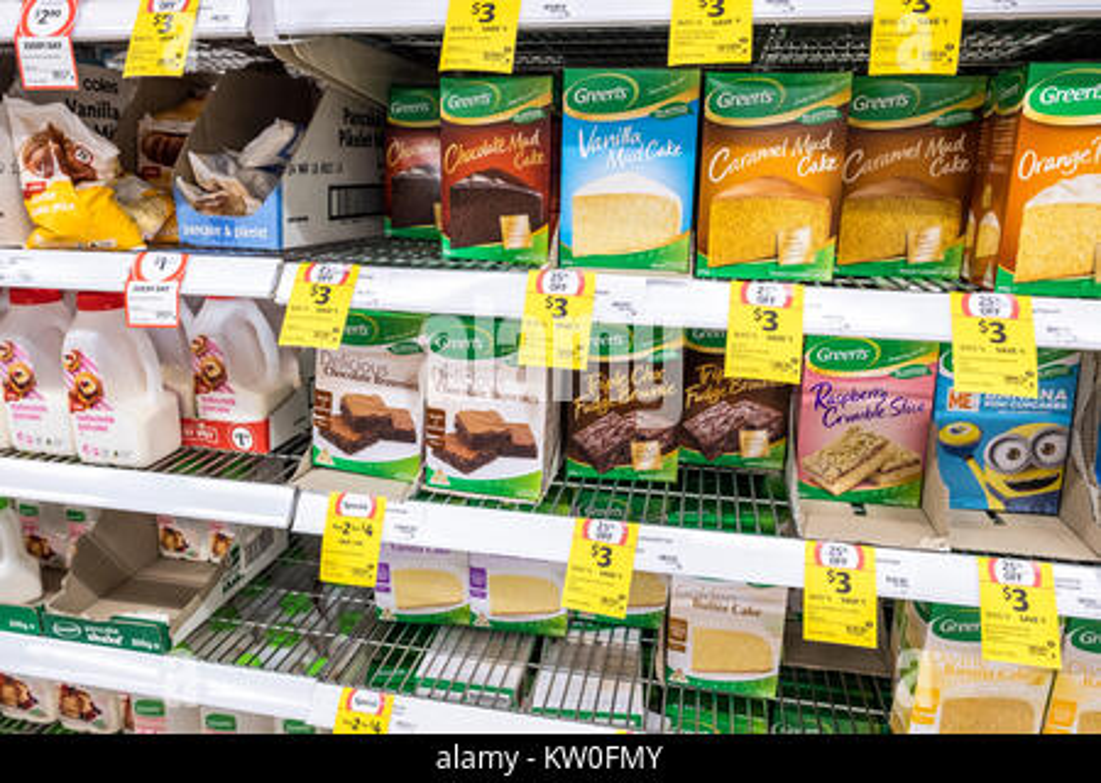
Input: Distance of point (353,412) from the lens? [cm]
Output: It's 115 centimetres away.
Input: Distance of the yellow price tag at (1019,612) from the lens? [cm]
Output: It's 93 centimetres away.
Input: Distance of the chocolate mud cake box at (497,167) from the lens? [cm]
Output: It's 104 centimetres away.
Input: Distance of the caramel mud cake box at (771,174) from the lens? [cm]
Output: It's 98 centimetres away.
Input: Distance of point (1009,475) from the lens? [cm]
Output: It's 107 centimetres away.
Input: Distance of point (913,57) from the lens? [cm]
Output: It's 85 centimetres away.
